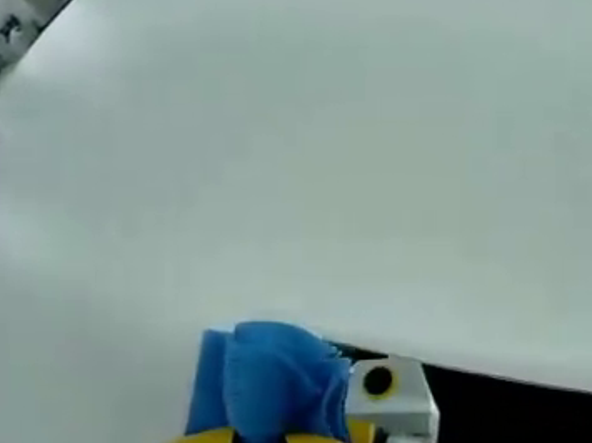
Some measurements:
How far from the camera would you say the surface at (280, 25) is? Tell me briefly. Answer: The distance from the camera to the surface at (280, 25) is 24.0cm.
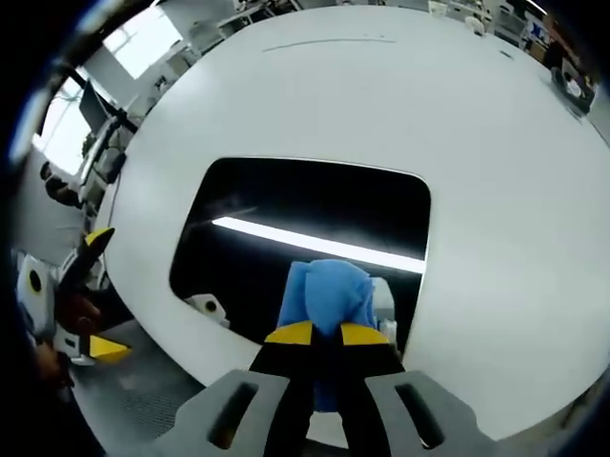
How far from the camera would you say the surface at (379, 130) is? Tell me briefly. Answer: The distance from the camera to the surface at (379, 130) is 17.1cm.
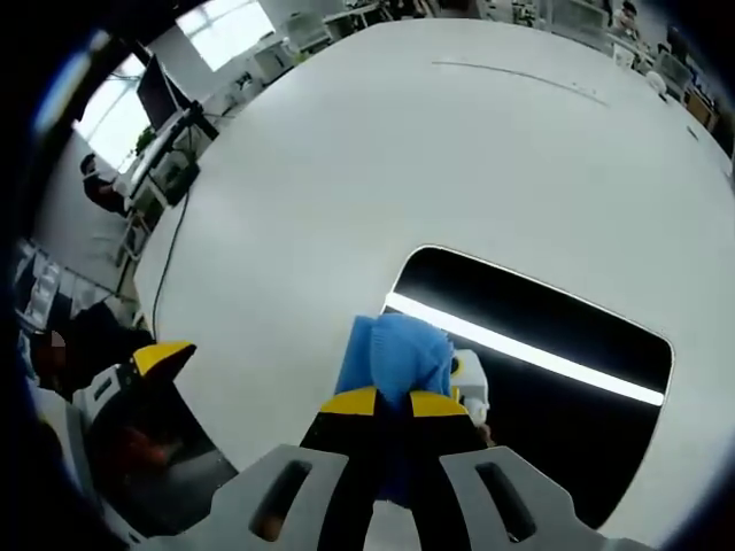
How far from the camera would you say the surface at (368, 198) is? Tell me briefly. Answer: The distance from the camera to the surface at (368, 198) is 19.1cm.
